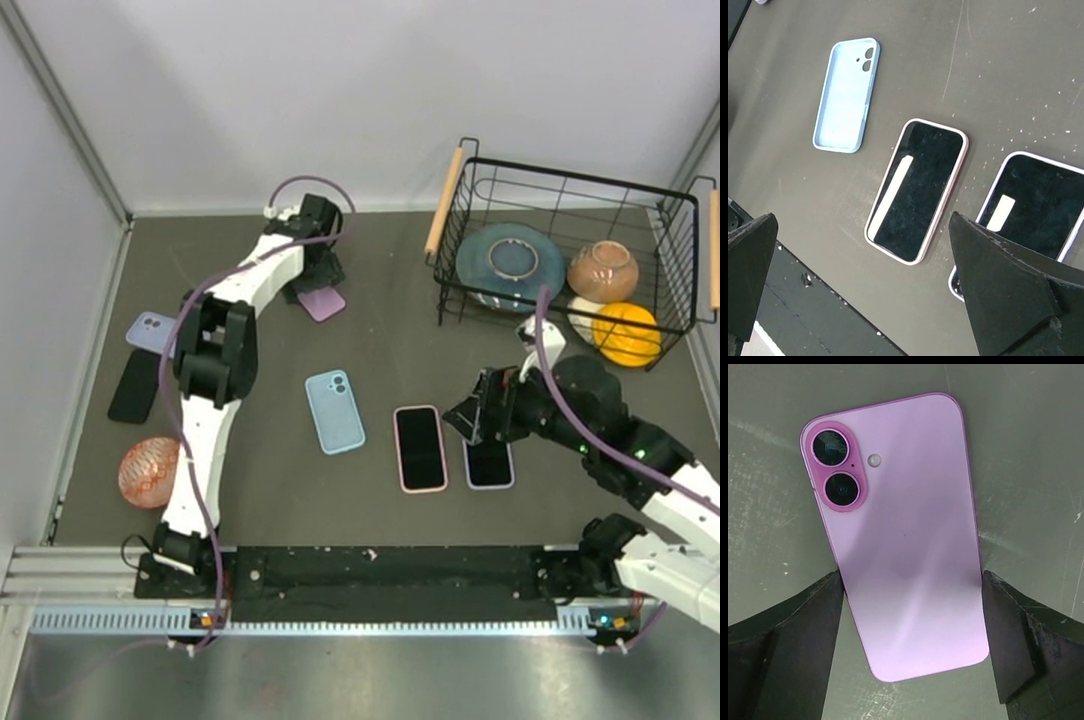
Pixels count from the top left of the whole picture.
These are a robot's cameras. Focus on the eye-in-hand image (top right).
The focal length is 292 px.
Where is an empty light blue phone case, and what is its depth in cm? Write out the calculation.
Position in the image: (846, 95)
Opposite edges: (835, 151), (857, 39)
Size in the image = √((857 − 835)² + (151 − 39)²) = 114 px
Actual size ≈ 15.6 cm
Distance from the camera = focal length × actual size ÷ size in the image = 292 × 15.6 ÷ 114 = 40.0 cm
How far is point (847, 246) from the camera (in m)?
0.363
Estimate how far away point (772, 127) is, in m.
0.467
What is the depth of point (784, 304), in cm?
40.0
